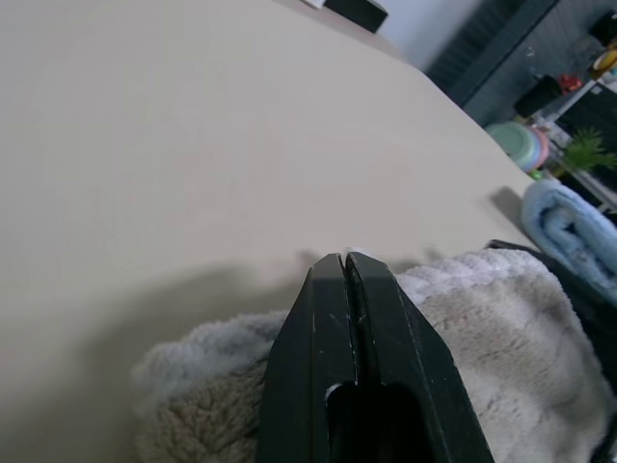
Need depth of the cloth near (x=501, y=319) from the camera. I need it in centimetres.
11.5 centimetres
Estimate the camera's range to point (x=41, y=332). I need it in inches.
2.9 inches
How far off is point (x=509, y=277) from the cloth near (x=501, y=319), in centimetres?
1.5 centimetres
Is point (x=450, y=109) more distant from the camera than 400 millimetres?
yes
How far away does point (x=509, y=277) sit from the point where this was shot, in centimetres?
12.2 centimetres
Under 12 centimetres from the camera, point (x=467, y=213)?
no
